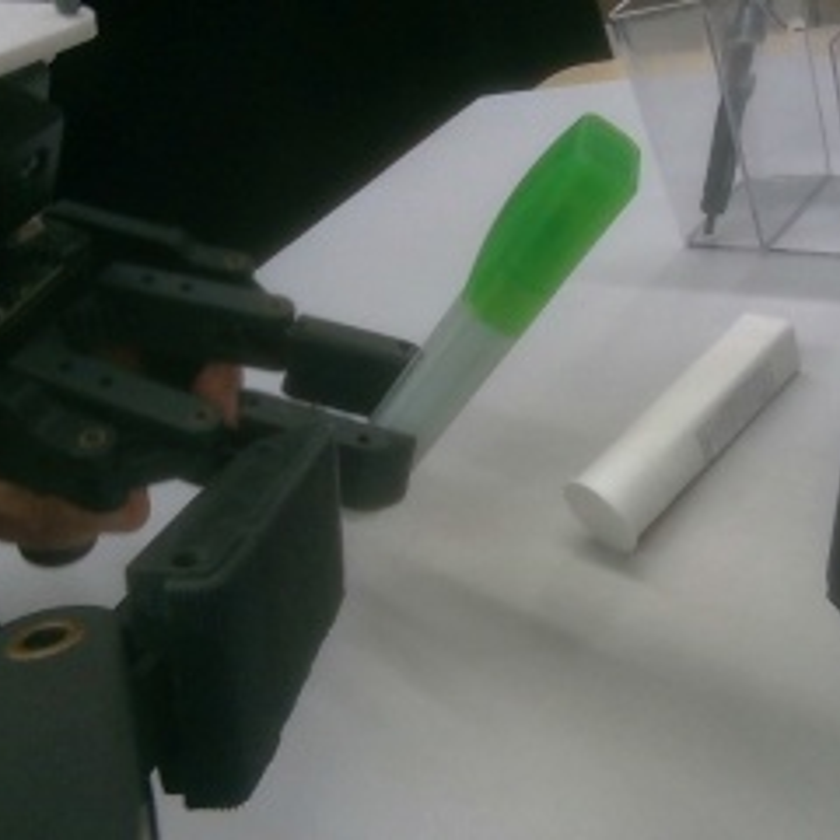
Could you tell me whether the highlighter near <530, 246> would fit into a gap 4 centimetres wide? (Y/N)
Y
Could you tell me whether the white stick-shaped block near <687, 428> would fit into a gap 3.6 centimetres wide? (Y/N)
Y
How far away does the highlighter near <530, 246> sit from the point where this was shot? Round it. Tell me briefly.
Maybe 14 centimetres.
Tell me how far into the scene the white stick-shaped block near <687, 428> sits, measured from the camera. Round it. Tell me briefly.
Close to 22 centimetres.
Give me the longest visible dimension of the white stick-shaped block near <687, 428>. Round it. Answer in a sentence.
It measures roughly 9 centimetres.
